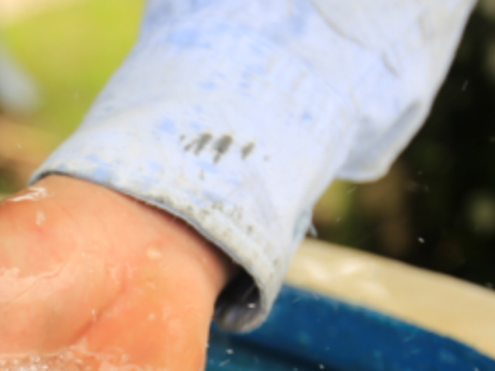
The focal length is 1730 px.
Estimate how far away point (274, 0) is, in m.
0.630
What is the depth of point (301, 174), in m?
0.624
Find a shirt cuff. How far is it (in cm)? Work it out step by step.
Position in the image: (218, 146)
Edge pixels: (131, 54), (303, 236)
Apparent span = sqrt((303 - 131)**2 + (236 - 54)**2) = 250 px
Real span ~ 9.0 cm
Depth = focal length * real span / apparent span = 1730 * 9.0 / 250 = 62.3 cm
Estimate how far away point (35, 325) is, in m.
0.593
